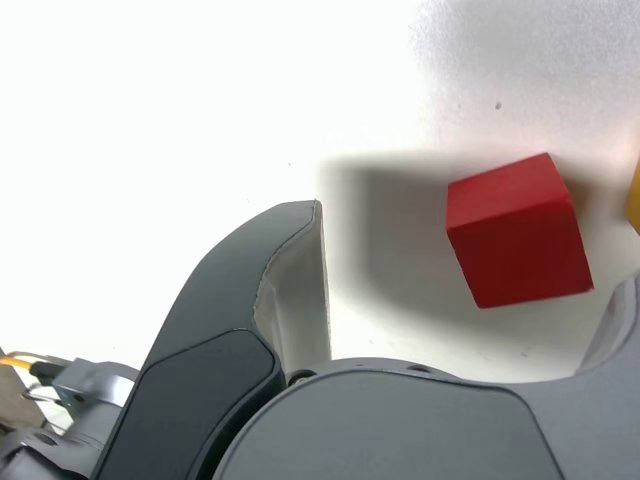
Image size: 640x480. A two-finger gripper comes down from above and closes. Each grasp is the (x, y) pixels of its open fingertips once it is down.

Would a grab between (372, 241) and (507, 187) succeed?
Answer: No

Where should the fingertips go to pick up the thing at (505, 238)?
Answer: [[435, 238], [598, 196]]

